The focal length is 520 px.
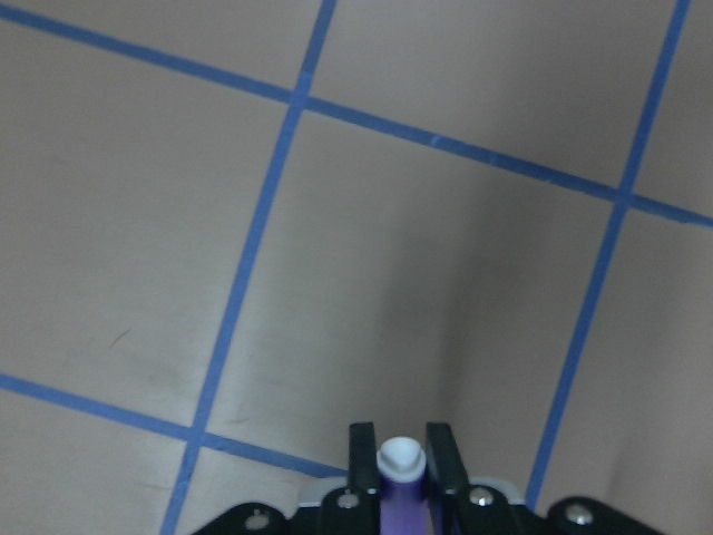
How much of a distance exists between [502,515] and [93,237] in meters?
0.338

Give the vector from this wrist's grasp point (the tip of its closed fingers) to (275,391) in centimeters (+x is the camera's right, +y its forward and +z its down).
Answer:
(-7.1, 20.0, 2.8)

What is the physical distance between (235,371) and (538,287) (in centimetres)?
22.1

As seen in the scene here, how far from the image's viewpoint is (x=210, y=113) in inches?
14.15

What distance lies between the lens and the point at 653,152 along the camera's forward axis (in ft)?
1.205

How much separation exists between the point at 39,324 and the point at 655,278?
43.3cm

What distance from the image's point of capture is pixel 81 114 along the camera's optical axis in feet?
1.172

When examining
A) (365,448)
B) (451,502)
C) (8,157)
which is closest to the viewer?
(451,502)

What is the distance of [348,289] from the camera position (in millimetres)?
362

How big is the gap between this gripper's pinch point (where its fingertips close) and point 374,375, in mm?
203

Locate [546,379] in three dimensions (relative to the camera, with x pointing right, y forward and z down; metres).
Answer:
(0.132, 0.366, 0.078)

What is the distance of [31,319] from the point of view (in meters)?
0.357

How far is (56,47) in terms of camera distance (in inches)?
14.04

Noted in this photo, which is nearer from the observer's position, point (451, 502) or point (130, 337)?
point (451, 502)

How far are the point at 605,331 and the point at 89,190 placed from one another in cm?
37.5

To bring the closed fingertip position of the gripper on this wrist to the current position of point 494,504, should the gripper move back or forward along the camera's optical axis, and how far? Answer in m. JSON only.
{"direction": "back", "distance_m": 0.049}

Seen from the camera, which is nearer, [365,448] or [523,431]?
[365,448]

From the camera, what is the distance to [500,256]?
0.364 metres

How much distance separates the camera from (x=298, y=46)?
0.361 m

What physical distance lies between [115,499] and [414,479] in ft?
1.037

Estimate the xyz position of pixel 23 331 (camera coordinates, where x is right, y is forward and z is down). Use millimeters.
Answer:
(-232, 356, 43)

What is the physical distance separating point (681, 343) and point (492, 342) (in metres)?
0.135

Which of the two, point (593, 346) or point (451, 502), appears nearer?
point (451, 502)

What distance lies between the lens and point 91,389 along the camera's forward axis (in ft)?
1.172

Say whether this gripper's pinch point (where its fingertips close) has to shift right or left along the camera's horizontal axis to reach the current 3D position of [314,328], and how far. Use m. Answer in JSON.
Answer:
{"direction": "left", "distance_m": 0.044}

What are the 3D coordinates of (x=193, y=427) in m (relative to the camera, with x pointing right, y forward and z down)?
(-0.115, 0.359, 0.110)

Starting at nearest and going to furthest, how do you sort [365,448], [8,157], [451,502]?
[451,502], [365,448], [8,157]
